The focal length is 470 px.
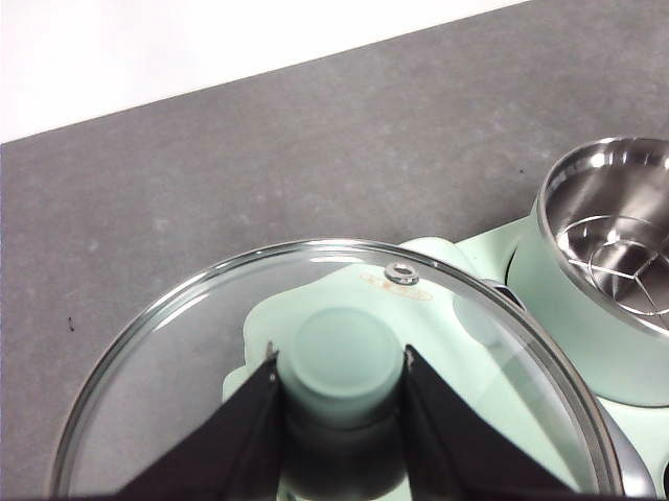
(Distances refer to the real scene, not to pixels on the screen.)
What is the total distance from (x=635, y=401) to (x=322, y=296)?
0.236m

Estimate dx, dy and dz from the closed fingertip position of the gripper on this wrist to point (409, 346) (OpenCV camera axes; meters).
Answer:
(0.016, -0.005, -0.001)

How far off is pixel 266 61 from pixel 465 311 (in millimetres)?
525

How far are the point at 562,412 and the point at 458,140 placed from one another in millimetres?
426

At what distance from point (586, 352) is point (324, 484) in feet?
0.767

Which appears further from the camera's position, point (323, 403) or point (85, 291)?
point (85, 291)

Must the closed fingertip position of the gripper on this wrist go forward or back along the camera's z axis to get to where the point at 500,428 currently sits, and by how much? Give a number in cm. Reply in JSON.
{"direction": "forward", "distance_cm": 3.2}

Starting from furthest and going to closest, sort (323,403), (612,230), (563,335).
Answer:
(612,230), (563,335), (323,403)

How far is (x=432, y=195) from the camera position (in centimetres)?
48.8

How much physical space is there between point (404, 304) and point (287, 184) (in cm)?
34.3

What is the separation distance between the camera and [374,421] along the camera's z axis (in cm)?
10.6

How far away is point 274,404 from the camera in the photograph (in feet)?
0.311

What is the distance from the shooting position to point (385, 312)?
178 millimetres

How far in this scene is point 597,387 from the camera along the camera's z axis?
0.301 metres

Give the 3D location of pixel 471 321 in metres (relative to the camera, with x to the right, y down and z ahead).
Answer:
(0.048, 0.026, 0.177)

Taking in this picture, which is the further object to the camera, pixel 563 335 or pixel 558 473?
pixel 563 335

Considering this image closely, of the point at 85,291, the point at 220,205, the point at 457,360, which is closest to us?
the point at 457,360

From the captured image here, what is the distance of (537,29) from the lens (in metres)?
0.669

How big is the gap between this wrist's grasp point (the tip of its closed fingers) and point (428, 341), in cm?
5.7

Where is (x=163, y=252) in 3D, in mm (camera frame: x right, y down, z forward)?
(-169, 1, 450)

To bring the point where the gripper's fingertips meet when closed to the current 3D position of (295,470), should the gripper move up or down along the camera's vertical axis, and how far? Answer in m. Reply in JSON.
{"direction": "down", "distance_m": 0.021}

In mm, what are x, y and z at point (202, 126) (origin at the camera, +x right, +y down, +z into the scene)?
(-164, -146, 558)

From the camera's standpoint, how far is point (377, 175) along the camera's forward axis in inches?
19.93

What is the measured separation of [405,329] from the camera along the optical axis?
0.174m

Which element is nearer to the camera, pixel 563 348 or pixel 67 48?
pixel 563 348

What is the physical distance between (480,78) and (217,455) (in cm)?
61.7

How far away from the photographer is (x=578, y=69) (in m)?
0.611
